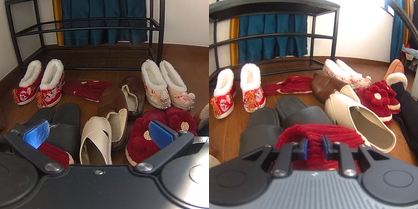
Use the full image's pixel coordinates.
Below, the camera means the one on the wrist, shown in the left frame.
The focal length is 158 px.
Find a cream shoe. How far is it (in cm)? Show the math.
Position in the image: (96, 140)
Opposite edges: (80, 141), (111, 140)
Apparent size = sqrt((111 - 80)^2 + (141 - 140)^2) = 31 px
Physical size: about 7.9 cm
Distance from the camera = focal length * physical size / apparent size = 158 * 7.9 / 31 = 40.3 cm
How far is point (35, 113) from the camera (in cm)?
55.9
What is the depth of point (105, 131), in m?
0.406
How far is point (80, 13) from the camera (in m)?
0.943
